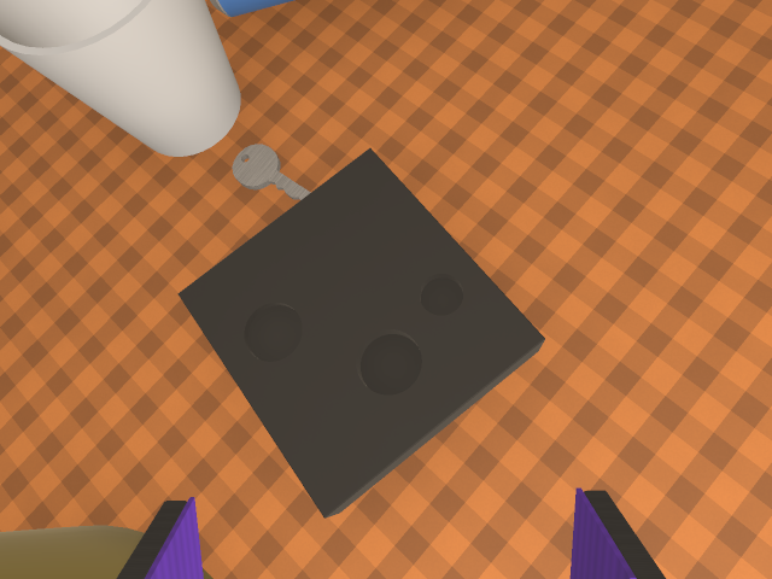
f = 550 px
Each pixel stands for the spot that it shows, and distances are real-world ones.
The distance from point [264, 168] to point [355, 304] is 89 mm.
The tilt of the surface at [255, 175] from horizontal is 0 deg.
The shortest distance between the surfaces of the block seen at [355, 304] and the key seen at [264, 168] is 7 mm.
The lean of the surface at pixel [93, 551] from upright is 3 deg.
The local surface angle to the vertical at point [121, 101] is 8 deg.
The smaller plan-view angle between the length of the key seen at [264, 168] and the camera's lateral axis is 46 deg.
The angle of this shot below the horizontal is 70 deg.
